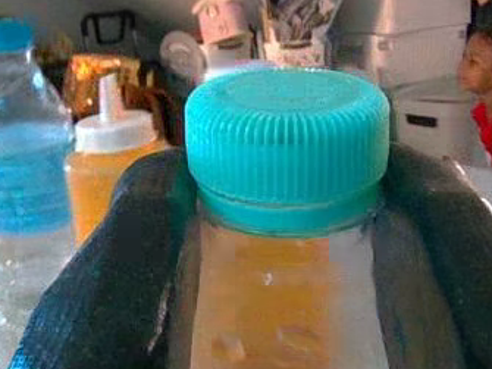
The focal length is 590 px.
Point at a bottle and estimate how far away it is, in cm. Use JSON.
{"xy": [15, 125], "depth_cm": 33.2}
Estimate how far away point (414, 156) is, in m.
0.091
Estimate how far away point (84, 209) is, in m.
0.279
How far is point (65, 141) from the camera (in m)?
0.348
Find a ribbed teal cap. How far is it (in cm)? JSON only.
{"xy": [285, 144], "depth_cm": 7.8}
